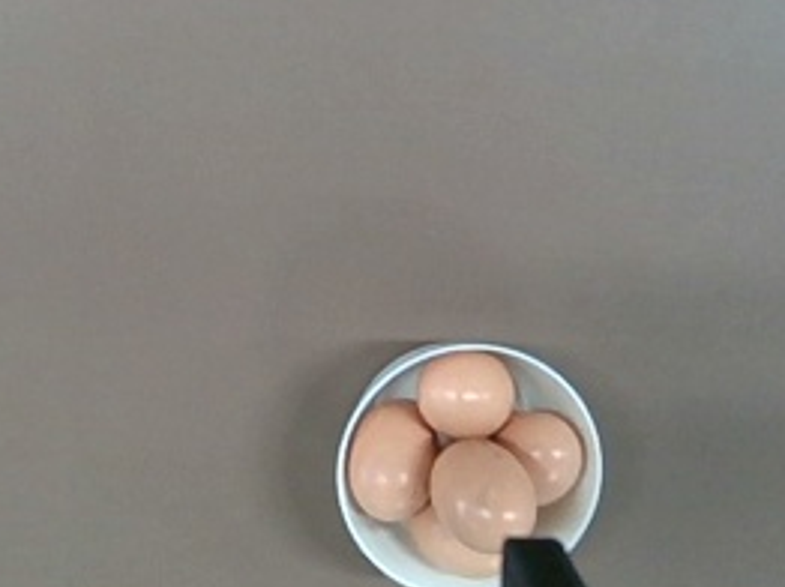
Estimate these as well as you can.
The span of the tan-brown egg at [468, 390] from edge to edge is 1.7 inches.
